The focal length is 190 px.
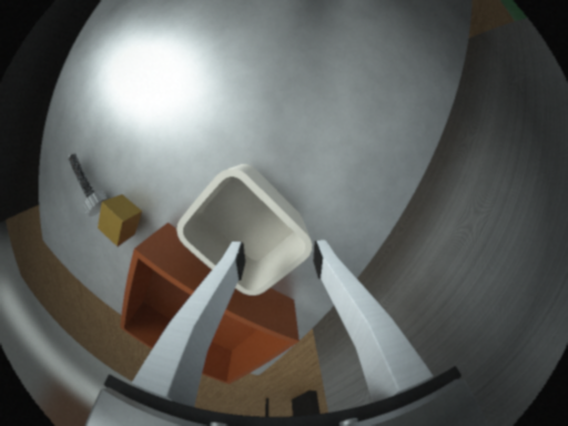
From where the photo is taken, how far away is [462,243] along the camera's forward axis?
0.25 meters

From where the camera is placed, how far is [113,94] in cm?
15.3

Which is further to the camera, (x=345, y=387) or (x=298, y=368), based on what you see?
(x=298, y=368)

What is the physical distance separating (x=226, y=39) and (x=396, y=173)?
0.827ft

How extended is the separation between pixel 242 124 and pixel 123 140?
0.527ft

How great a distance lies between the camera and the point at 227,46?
0.15 metres

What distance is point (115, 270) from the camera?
231 mm

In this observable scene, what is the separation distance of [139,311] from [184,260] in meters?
0.18

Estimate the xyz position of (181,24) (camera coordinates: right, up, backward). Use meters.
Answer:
(-0.126, 0.232, -0.133)

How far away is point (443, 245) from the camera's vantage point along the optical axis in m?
0.30

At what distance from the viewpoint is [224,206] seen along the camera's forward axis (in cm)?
20.4

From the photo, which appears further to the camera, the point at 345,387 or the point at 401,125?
the point at 345,387

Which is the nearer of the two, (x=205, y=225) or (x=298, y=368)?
(x=205, y=225)

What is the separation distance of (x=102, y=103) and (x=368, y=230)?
0.40 metres

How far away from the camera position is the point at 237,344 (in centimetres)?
27.8

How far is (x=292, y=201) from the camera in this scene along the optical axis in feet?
0.68

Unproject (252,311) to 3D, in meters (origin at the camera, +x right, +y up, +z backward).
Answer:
(-0.033, -0.103, -0.184)
